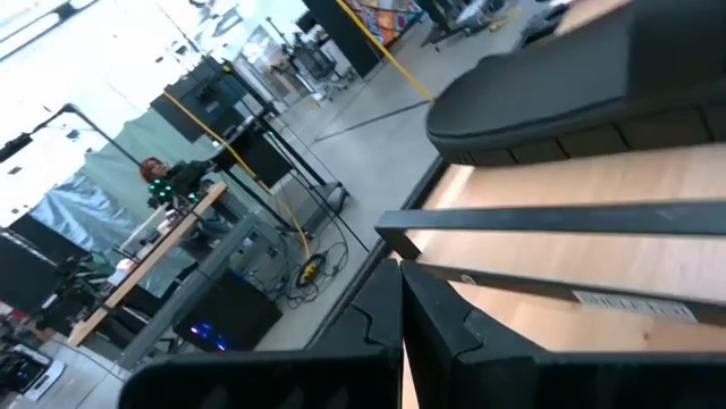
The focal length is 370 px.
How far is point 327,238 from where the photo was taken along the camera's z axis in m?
2.818

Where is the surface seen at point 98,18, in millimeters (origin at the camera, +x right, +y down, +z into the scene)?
(-2346, -1661, 3182)

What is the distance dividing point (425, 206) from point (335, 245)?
215.4 centimetres

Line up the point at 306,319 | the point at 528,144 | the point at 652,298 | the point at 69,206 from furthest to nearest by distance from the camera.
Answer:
1. the point at 69,206
2. the point at 306,319
3. the point at 528,144
4. the point at 652,298

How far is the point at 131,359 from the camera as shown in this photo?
88.81 inches

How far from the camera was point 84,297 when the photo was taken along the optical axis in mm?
2230

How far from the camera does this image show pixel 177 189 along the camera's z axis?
2691 millimetres

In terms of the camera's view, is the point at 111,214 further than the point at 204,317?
Yes

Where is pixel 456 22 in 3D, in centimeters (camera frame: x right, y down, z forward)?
(108.3, -222.9, 437.1)

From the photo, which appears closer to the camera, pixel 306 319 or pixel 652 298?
pixel 652 298

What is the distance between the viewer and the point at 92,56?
313.5 centimetres

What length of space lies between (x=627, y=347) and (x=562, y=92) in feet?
0.577

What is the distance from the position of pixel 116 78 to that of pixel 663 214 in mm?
4056

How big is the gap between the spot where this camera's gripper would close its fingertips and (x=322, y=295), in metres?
2.238

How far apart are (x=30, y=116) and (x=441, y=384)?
12.917 ft

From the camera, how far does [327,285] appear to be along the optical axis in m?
2.328

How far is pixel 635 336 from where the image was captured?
0.236 m

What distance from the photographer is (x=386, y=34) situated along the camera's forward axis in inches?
236.90

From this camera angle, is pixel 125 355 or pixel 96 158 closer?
pixel 125 355

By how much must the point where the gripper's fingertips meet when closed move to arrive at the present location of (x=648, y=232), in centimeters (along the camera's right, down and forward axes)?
(6.3, -1.3, -1.6)

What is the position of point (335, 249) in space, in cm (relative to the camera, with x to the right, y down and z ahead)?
(-21.9, 28.8, 261.0)

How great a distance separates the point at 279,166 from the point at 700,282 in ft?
10.052

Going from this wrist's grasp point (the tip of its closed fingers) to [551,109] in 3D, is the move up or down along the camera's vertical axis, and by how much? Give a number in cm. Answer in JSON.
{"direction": "up", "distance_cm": 6.4}

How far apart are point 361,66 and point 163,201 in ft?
14.020

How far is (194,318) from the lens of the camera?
7.351 feet

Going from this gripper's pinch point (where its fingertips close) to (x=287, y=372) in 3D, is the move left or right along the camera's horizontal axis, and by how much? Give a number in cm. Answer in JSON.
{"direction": "left", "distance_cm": 1.8}

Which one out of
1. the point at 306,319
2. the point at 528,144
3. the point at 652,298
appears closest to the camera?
the point at 652,298
